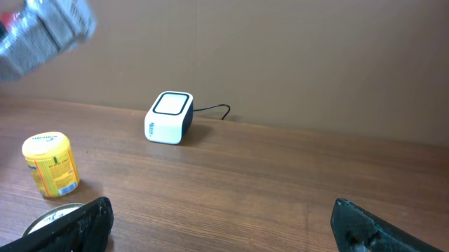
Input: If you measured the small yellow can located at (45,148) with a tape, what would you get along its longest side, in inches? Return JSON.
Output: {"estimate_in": 4.0}
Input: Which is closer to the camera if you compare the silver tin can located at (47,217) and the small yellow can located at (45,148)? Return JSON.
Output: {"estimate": "silver tin can"}
